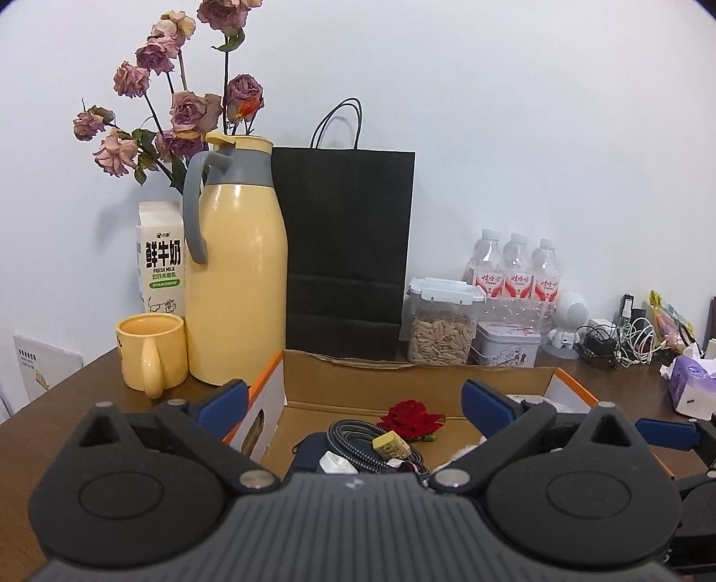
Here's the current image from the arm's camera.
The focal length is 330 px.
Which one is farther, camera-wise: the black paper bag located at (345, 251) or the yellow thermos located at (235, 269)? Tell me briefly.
That's the black paper bag.

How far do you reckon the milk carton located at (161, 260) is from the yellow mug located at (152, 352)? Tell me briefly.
18.8 cm

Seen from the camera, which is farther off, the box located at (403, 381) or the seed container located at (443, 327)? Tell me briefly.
Farther: the seed container

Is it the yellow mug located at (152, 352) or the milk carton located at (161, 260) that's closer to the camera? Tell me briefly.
The yellow mug, it seems.

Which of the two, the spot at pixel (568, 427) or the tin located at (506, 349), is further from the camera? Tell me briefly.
The more distant is the tin located at (506, 349).

